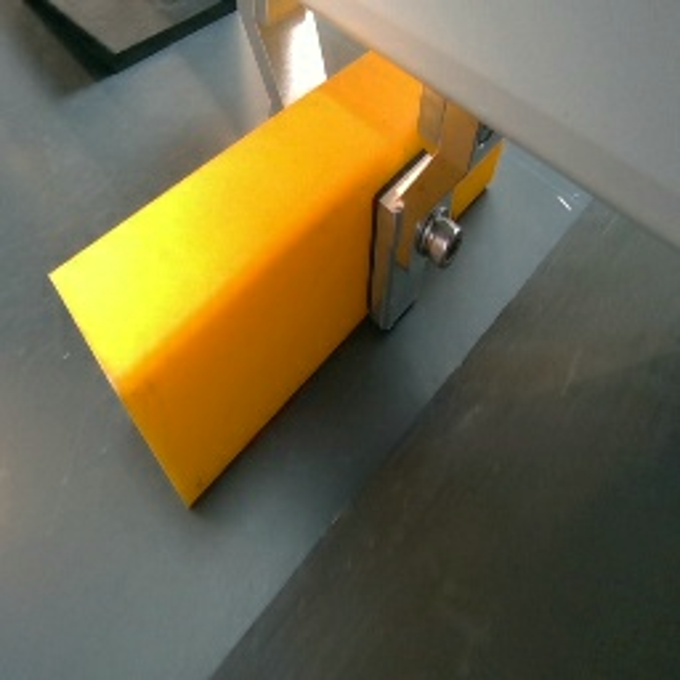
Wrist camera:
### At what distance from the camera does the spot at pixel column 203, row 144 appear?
18.7 cm

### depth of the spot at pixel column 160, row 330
8.9 cm

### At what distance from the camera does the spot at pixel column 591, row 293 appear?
11.2 cm

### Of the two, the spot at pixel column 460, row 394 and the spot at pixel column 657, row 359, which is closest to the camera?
the spot at pixel column 657, row 359

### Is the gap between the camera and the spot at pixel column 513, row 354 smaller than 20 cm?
yes

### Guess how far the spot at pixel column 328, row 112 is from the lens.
12.3 cm

